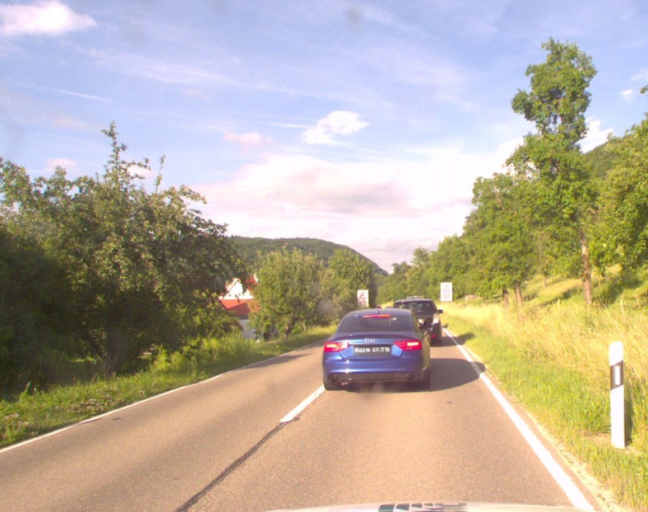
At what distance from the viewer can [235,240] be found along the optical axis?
20210 mm

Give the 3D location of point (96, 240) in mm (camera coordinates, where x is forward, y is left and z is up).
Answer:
(16802, 6225, 387)

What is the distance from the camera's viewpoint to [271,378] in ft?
37.8

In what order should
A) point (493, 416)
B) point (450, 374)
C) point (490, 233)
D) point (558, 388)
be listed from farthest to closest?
point (490, 233) > point (450, 374) > point (558, 388) > point (493, 416)

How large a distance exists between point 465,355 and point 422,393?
6163mm

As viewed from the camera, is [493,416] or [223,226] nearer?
[493,416]

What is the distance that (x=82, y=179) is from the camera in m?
17.4

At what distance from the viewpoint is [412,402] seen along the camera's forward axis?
785 centimetres

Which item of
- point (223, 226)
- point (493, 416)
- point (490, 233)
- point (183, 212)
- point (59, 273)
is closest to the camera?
point (493, 416)

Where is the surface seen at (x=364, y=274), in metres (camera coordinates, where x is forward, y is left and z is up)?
(68.38, -5.63, -2.32)

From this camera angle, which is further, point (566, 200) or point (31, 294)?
point (566, 200)

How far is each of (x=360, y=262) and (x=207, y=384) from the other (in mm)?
58813

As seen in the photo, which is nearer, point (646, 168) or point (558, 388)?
point (558, 388)

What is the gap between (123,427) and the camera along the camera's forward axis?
7.55 m

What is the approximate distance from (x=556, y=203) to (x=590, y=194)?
1.44 metres

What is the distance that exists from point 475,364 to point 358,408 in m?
5.52

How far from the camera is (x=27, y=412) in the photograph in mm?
8164

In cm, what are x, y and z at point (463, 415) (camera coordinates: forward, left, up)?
(679, -185, -206)

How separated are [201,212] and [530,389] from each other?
13837 millimetres

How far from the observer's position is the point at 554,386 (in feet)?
24.0

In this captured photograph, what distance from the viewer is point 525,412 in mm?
6640

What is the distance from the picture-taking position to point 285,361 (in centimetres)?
1531

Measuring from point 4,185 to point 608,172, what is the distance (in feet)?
53.3
